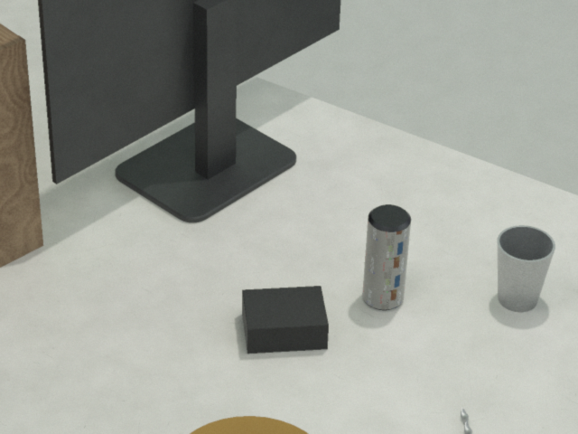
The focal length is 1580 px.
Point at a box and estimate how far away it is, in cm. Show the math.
Pixel: (284, 319)
Endpoints: (243, 321), (326, 317)
Apparent size = √((326 − 243)² + (321 − 317)²) = 83 px
Physical size ≈ 10.1 cm
Distance from the camera = focal length × physical size / apparent size = 1580 × 10.1 / 83 = 192.3 cm
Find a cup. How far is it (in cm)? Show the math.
Pixel: (522, 266)
Endpoints: (526, 225), (526, 311)
Apparent size = 311 − 225 = 86 px
Physical size ≈ 10.8 cm
Distance from the camera = focal length × physical size / apparent size = 1580 × 10.8 / 86 = 198.4 cm
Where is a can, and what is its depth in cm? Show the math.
Pixel: (386, 257)
Endpoints: (382, 310), (390, 204)
Apparent size = √((390 − 382)² + (310 − 204)²) = 106 px
Physical size ≈ 13.9 cm
Distance from the camera = focal length × physical size / apparent size = 1580 × 13.9 / 106 = 207.2 cm
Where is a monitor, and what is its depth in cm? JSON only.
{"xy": [165, 77], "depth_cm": 206.1}
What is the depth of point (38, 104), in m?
2.339
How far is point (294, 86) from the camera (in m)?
4.119
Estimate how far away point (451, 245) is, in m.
2.101
